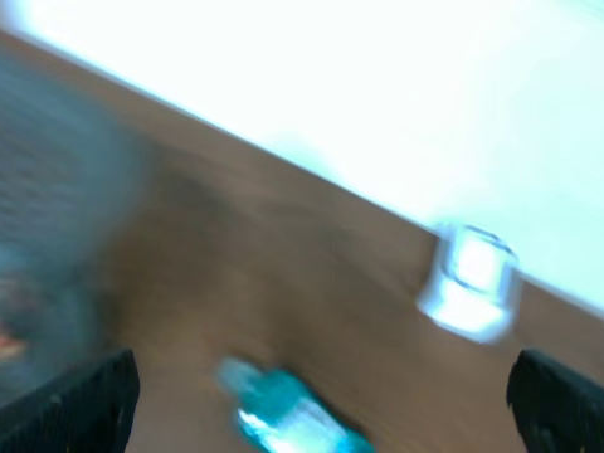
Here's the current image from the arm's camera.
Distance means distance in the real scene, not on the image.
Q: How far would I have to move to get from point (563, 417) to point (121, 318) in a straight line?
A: 46 centimetres
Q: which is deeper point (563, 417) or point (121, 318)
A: point (121, 318)
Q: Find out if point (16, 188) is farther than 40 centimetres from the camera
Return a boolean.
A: true
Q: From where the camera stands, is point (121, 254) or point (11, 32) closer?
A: point (121, 254)
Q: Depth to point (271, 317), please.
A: 50 centimetres
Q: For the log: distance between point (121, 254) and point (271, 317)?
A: 20 centimetres
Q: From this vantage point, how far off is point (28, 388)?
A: 38 centimetres
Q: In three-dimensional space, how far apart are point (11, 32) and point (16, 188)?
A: 32 centimetres
